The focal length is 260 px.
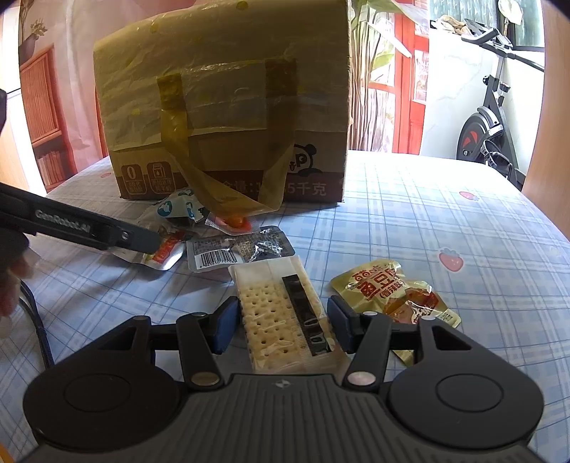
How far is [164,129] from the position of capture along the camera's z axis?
0.241m

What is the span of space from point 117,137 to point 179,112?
0.100 metres

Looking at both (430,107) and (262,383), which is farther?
(430,107)

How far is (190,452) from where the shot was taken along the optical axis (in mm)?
34

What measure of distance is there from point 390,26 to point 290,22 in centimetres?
51.9

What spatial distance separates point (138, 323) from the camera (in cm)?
8.0

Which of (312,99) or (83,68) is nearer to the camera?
(312,99)

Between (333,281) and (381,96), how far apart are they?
1.920ft

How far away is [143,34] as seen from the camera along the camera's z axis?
185 mm

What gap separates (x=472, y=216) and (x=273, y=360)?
0.933ft

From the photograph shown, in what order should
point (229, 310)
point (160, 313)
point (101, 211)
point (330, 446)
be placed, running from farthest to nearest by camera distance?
point (101, 211), point (160, 313), point (229, 310), point (330, 446)

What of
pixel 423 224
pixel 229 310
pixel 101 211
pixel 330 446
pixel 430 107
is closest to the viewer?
pixel 330 446

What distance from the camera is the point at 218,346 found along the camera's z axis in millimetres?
91

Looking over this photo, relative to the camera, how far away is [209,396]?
5.0 centimetres

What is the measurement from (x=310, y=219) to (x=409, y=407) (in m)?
0.227

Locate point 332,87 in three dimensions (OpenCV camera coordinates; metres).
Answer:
(0.046, -0.136, 0.212)

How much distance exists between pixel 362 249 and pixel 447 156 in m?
1.652

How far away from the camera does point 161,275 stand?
20.8cm

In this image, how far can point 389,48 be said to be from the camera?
1.650 ft

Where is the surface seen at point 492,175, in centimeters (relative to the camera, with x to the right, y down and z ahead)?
(38.8, -11.3, 36.7)

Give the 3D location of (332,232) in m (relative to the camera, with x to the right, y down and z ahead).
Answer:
(0.047, -0.004, 0.244)

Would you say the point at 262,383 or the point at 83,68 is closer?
the point at 262,383

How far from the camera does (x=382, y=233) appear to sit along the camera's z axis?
23.8 cm
